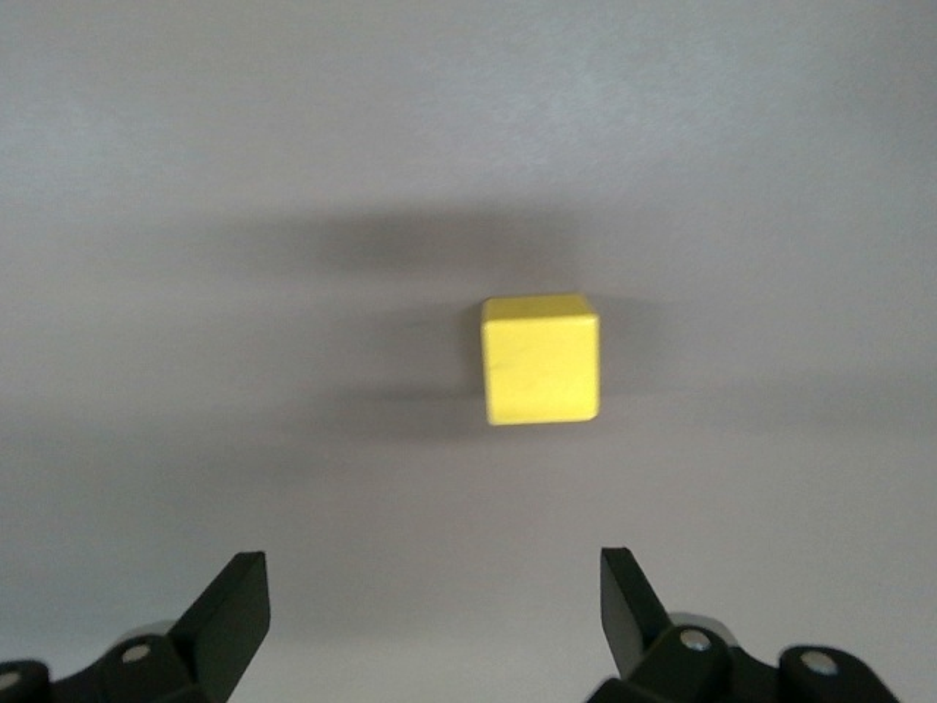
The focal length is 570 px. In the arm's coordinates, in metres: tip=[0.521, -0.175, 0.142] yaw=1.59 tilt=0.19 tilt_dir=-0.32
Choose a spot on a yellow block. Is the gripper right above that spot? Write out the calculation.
Yellow block: pixel (538, 337)
Spot straight below the gripper: (467, 382)
Error right in the picture: about 0.035 m
Error up in the picture: about 0.038 m
Picture right, in the arm's axes = (cos(yaw), sin(yaw)) = (cos(1.59), sin(1.59)) = (-0.019, 1.000)
Picture up, in the arm's axes = (-sin(yaw), cos(yaw)) = (-1.000, -0.019)
Move = error right * picture right + error up * picture up = 0.035 * (-0.019, 1.000) + 0.038 * (-1.000, -0.019) = (-0.039, 0.034) m
New position = tip + move = (0.521, -0.175) + (-0.039, 0.034) = (0.482, -0.141) m
Length of the move = sqrt((-0.039)^2 + 0.034^2) = 0.052 m
Lined up (within 0.02 m)? 0.052 >= 0.02, so no
